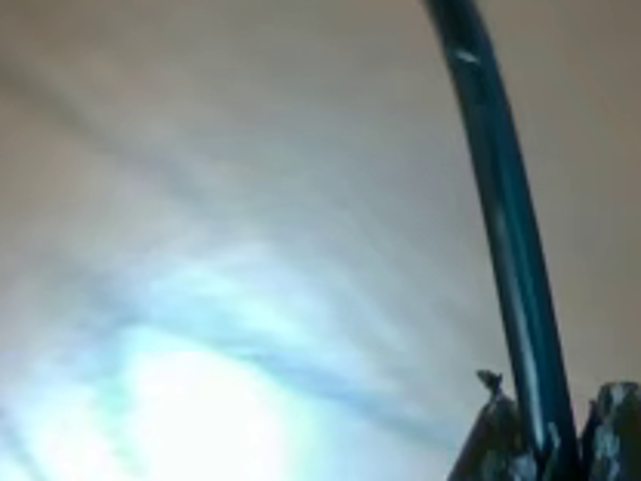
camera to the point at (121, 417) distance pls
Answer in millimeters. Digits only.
293
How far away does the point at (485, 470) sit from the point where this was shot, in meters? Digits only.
0.083
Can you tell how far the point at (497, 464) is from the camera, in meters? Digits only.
0.083
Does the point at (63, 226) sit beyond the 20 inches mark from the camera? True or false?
false
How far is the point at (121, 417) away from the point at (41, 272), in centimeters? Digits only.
4.5
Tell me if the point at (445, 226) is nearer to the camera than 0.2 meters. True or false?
false
